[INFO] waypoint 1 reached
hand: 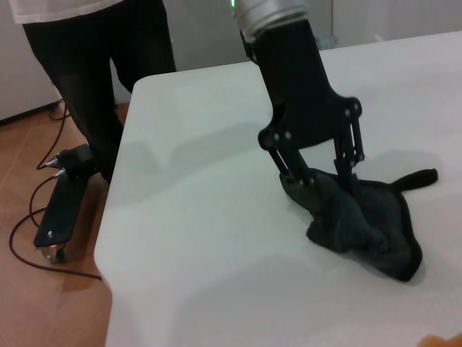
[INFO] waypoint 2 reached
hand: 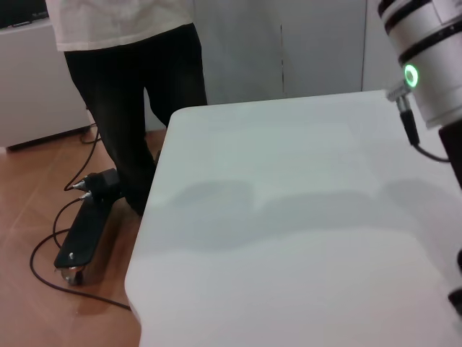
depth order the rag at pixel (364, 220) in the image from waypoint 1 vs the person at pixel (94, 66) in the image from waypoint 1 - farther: The person.
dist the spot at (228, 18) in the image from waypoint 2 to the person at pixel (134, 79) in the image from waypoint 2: 0.66m.
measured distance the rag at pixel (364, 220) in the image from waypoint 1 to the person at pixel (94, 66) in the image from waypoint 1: 1.14m.
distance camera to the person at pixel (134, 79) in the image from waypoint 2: 1.34m.
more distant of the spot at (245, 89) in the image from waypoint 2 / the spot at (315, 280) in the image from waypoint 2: The spot at (245, 89) in the image from waypoint 2.
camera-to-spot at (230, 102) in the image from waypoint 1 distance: 0.60m.
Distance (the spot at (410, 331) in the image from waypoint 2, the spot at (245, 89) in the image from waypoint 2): 1.74m.
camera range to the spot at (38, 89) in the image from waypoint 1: 2.17m.
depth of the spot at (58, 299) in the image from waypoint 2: 1.37m.
